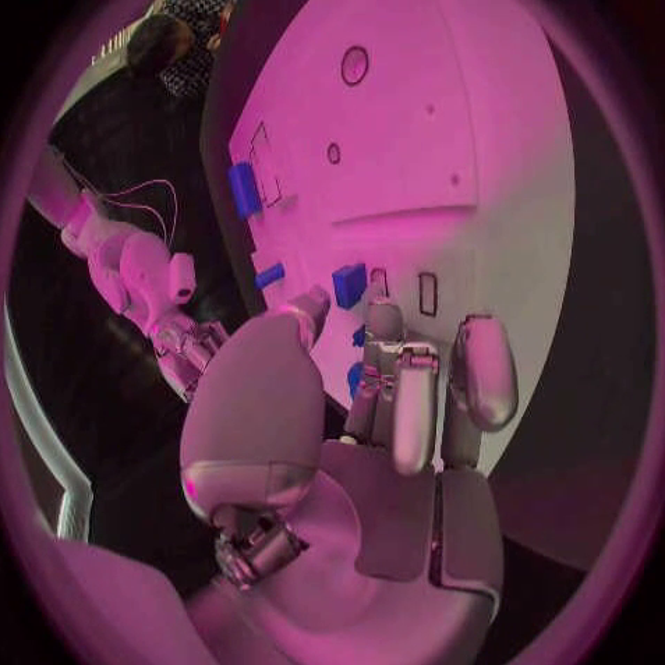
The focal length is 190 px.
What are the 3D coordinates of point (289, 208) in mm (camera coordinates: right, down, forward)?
(-47, -108, 185)

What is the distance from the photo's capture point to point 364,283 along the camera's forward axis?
0.140 m

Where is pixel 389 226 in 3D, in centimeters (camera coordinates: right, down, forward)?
(3.7, -5.6, 11.3)

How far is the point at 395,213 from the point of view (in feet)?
0.354

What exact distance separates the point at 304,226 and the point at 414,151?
0.123 metres

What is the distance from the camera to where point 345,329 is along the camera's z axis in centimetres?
20.1

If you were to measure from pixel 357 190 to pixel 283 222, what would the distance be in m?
0.119

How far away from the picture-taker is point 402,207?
0.317 feet

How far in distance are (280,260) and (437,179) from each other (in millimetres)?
204

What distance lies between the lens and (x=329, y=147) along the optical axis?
114mm

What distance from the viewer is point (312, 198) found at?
0.501 ft

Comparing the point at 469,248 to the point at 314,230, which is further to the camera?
the point at 314,230

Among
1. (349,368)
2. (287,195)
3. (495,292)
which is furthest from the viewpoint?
(349,368)

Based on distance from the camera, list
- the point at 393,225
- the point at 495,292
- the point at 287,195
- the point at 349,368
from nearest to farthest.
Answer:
the point at 495,292, the point at 393,225, the point at 287,195, the point at 349,368

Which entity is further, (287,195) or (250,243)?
(250,243)

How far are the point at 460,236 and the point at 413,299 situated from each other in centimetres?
4.5

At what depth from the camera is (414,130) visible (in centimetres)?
7.2

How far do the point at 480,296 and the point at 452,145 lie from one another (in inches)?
2.60

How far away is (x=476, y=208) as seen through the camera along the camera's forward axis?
0.234 ft

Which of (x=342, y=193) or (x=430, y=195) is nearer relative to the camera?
(x=430, y=195)

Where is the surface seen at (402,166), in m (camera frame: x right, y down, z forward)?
(0.039, -0.075, 0.086)

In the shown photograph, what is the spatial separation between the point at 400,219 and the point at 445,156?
0.042m

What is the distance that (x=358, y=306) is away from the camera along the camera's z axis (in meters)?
0.167
